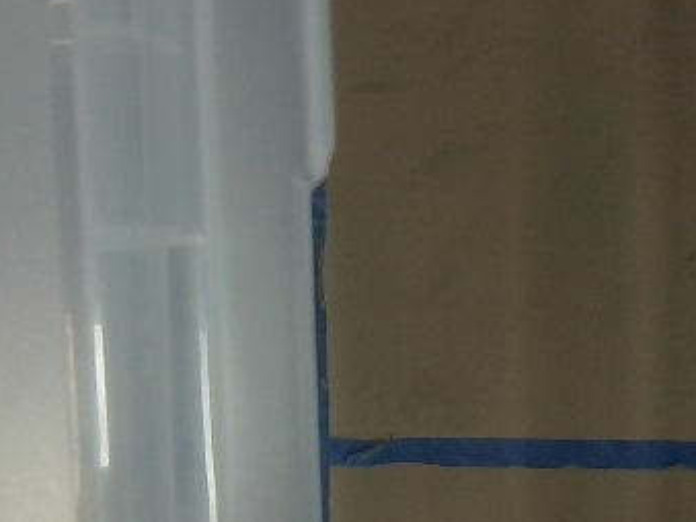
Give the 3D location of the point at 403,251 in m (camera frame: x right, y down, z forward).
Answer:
(0.018, -0.003, 0.313)

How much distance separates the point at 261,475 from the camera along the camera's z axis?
156 millimetres

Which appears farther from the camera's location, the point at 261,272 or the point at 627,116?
the point at 627,116

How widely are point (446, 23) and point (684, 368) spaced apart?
0.136 meters

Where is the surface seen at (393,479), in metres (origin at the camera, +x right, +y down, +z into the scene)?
(0.015, 0.074, 0.318)

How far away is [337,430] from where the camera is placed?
319 millimetres

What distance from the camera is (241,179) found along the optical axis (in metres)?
0.160

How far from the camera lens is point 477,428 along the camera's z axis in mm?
314

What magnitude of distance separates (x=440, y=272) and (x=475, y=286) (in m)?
0.012

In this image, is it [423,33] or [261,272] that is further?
[423,33]

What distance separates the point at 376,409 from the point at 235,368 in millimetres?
165

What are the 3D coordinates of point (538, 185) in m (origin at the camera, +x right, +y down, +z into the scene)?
(0.062, -0.024, 0.307)

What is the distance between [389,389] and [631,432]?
0.270 ft

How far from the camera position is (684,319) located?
0.999 feet

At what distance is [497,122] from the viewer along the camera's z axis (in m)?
0.308

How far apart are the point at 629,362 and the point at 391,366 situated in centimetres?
7.9

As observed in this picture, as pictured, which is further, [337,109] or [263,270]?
[337,109]

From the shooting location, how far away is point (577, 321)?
0.308m

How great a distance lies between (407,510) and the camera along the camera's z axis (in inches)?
12.51

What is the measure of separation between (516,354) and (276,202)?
0.562ft

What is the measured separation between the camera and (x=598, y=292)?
0.307 metres
